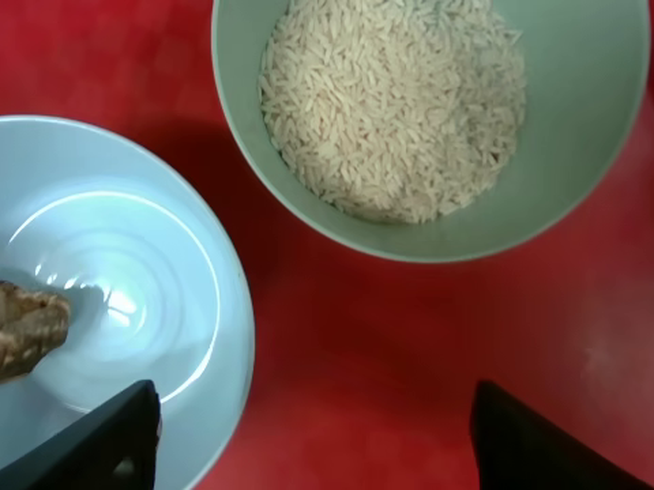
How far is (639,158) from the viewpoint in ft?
0.57

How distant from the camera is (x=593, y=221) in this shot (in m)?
0.17

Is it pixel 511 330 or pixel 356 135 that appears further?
pixel 511 330

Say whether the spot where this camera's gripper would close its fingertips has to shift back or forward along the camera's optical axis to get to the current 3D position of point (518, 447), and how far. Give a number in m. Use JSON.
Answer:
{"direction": "back", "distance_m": 0.021}

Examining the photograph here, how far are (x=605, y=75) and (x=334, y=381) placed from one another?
0.14 metres

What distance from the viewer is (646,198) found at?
176 millimetres

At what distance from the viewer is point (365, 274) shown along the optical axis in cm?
17.0

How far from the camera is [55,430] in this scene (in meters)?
0.16

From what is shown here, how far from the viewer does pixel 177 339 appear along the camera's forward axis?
0.16 m

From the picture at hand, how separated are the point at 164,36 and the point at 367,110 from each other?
0.262ft

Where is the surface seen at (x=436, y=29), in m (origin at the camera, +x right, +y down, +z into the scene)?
(0.039, -0.076, 0.156)

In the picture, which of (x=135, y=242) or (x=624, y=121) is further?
(x=135, y=242)

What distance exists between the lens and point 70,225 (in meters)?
0.16

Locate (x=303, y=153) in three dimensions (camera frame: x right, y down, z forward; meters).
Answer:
(-0.008, -0.030, 0.146)

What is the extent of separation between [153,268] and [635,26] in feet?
0.56

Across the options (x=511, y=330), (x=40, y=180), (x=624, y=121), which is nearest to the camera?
(x=624, y=121)

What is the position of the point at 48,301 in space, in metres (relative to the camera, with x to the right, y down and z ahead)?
(-0.094, 0.019, 0.147)

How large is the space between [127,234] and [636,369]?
0.682ft

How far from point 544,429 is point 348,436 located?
0.384ft

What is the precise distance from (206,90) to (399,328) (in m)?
0.12

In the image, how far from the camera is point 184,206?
0.487 ft

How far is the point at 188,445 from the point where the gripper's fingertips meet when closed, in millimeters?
66

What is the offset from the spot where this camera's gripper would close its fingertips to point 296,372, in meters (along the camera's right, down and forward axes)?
(-0.010, 0.015, 0.076)

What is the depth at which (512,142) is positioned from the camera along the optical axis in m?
0.16

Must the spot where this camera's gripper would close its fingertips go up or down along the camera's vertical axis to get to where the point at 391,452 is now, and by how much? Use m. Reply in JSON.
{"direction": "down", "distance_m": 0.049}

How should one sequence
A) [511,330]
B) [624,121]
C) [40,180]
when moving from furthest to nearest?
[511,330] → [40,180] → [624,121]

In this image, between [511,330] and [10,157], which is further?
[511,330]
